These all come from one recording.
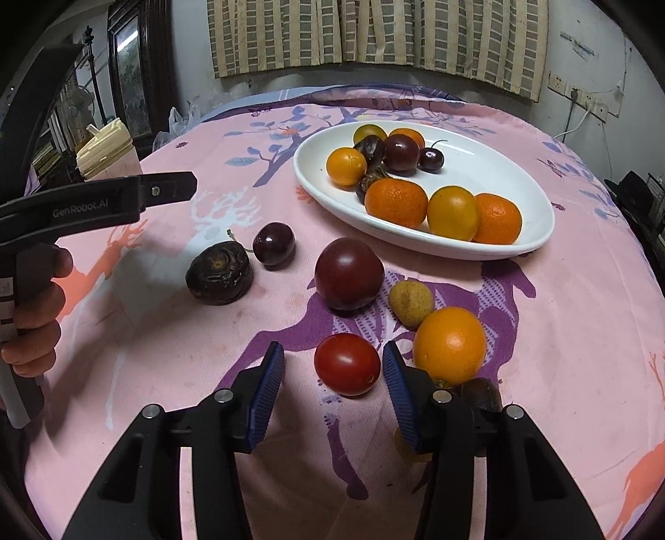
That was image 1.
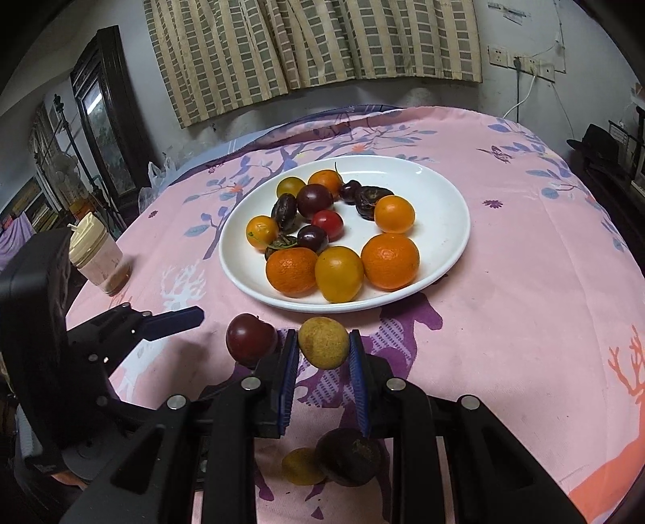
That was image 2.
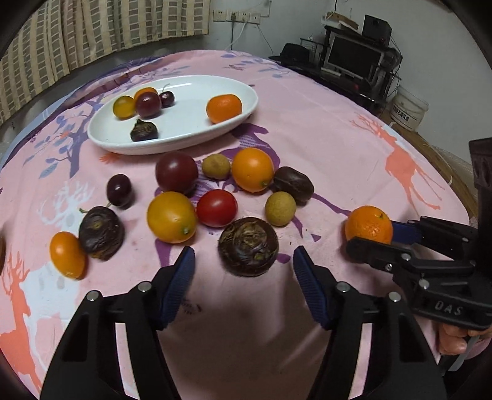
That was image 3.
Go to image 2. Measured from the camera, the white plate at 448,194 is 9.1 inches away.
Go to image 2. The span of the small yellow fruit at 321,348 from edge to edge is 0.9 inches.
